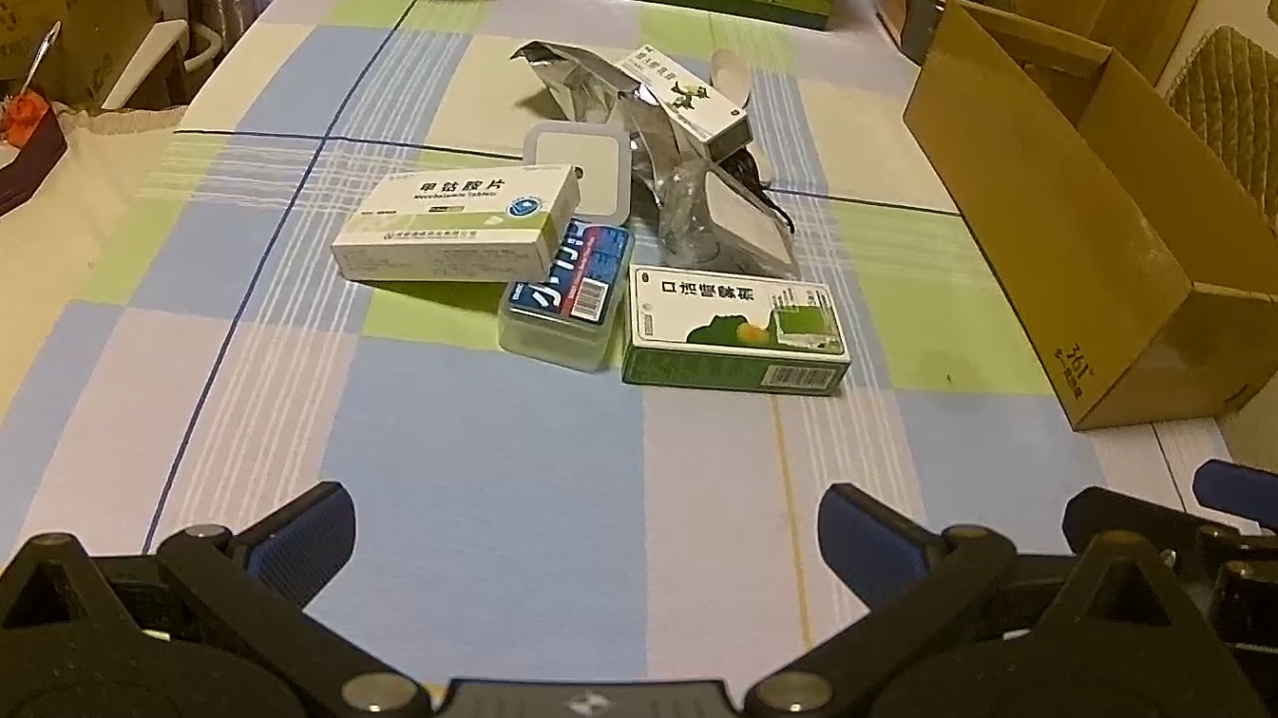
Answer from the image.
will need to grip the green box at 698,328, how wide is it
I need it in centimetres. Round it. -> About 6 centimetres.
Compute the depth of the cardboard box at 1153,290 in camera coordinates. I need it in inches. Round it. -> Somewhere near 12 inches.
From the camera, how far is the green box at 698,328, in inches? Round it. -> It's 13 inches away.
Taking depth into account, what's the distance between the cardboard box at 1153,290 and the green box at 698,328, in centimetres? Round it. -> They're about 26 centimetres apart.
